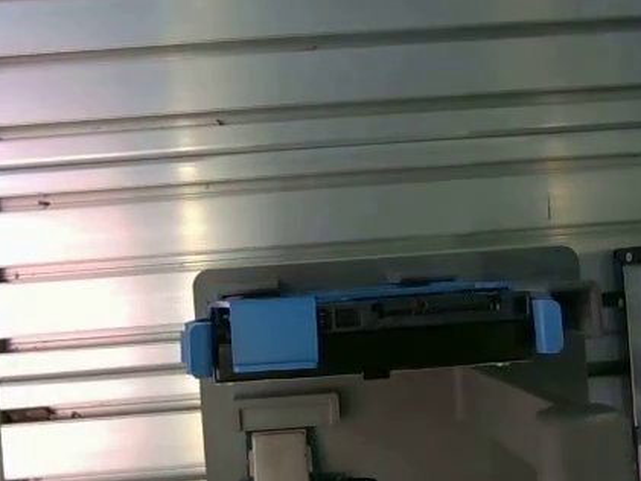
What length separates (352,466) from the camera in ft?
1.08

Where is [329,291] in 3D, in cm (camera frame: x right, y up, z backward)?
(0.5, -2.9, -33.5)

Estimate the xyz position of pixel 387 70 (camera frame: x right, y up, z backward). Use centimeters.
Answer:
(3.8, 9.7, -35.2)

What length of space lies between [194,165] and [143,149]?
30 mm

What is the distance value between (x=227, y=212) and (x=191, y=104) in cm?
6.5

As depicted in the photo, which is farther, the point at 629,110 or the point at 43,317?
the point at 629,110

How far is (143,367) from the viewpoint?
335 mm

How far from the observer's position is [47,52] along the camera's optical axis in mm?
343

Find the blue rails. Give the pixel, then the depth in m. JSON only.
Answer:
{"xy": [276, 334], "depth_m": 0.181}

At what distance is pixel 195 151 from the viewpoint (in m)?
0.34

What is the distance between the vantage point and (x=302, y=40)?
1.155ft

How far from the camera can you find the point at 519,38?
1.174ft

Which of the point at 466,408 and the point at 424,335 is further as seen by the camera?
the point at 466,408

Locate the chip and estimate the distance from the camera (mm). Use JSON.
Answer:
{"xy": [276, 465], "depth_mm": 317}

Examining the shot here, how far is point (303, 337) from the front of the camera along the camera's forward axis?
0.18 meters

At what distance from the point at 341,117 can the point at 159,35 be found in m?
0.11

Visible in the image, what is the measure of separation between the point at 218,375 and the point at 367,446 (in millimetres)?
174

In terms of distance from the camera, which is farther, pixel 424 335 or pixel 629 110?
pixel 629 110

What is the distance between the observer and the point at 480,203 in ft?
1.15
